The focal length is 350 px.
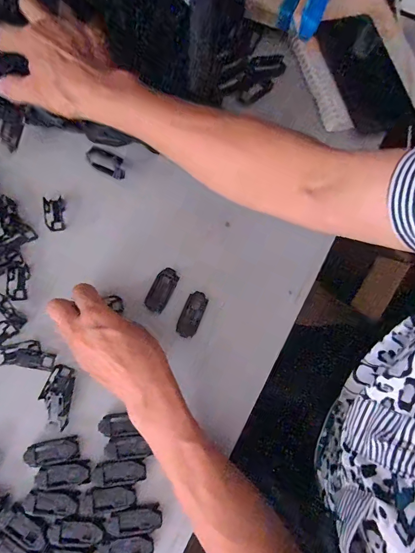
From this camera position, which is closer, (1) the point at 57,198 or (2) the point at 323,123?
(1) the point at 57,198

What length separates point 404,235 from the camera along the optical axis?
0.261m

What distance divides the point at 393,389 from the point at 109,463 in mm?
260

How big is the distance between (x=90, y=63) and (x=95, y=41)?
2.7 cm

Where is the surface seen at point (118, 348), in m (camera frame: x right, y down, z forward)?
(-0.075, 0.063, 0.285)

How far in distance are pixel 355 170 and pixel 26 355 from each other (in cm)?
34.8

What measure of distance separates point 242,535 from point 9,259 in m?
0.353

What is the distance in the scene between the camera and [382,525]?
0.215 m

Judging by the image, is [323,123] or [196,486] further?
[323,123]

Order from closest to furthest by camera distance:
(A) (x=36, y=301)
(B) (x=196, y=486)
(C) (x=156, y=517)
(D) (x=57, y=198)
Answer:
(B) (x=196, y=486) < (C) (x=156, y=517) < (A) (x=36, y=301) < (D) (x=57, y=198)

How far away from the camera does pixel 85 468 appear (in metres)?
0.309

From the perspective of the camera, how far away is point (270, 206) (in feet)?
1.093

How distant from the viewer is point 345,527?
9.08 inches

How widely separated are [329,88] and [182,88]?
0.183 m

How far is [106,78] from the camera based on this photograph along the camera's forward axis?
1.115ft

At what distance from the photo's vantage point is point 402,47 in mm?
493

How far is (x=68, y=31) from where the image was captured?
348 millimetres

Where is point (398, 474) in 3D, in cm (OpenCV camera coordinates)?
(13.4, 14.0, 22.9)

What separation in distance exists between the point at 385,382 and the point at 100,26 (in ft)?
1.584

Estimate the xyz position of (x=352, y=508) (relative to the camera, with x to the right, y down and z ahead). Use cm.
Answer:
(10.7, 17.3, 23.8)

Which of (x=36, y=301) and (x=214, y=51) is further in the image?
(x=214, y=51)

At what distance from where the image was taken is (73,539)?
0.941 ft

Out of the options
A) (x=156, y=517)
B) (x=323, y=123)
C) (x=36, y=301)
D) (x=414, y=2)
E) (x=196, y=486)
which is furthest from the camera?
(x=414, y=2)
